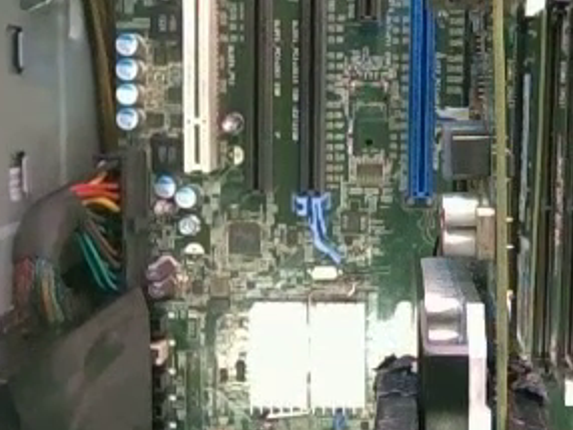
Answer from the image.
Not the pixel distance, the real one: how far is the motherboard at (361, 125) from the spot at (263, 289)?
about 7.4 centimeters
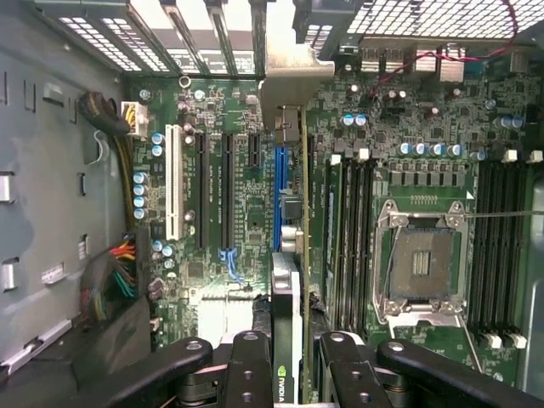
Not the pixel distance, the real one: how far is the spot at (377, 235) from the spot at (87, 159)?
about 21.6 centimeters
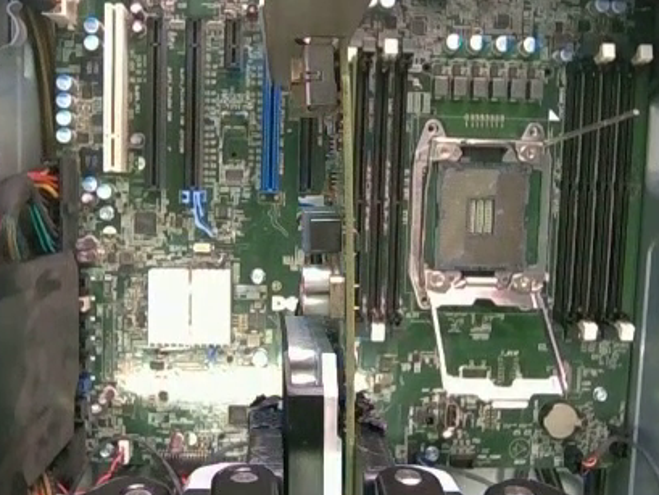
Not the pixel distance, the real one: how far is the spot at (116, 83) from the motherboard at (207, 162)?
about 6.2 centimeters
